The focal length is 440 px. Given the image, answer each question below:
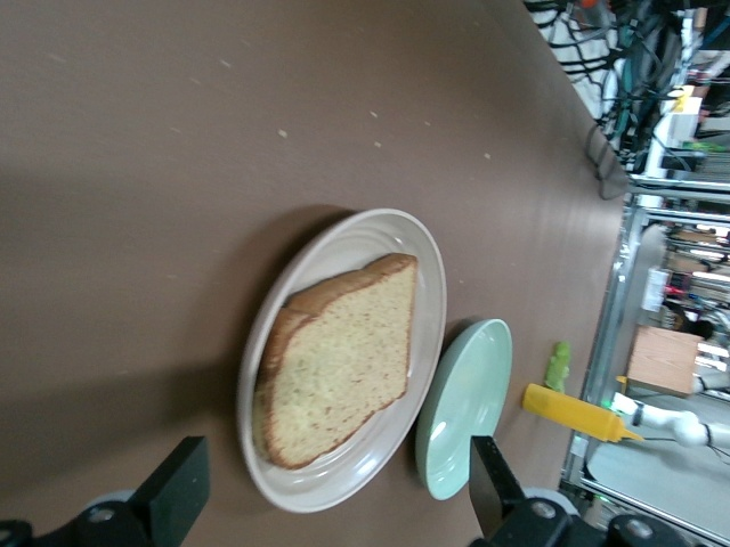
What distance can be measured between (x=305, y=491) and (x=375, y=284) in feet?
0.462

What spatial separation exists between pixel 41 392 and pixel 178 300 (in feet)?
0.198

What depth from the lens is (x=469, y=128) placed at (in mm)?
389

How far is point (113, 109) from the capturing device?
161 mm

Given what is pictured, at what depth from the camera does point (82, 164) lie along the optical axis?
0.157 metres

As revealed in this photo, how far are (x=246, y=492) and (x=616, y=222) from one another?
1229 millimetres

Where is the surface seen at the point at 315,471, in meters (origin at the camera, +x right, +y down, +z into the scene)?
(-0.036, 0.130, 0.295)

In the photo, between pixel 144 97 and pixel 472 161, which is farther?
pixel 472 161

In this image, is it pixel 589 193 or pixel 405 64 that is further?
pixel 589 193

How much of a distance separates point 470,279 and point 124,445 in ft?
1.155

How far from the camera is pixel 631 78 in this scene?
78.1 centimetres

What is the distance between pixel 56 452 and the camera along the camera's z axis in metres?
0.171

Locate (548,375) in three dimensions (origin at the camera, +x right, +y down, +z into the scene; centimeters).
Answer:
(35.6, 19.3, 87.4)

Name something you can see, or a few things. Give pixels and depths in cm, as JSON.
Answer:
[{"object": "plate", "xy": [333, 480], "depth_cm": 30.7}, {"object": "bread", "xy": [342, 365], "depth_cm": 27.0}]

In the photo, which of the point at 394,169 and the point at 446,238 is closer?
the point at 394,169

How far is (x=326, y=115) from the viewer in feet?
0.812

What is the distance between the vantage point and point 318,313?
0.782ft

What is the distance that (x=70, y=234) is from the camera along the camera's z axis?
15.9cm
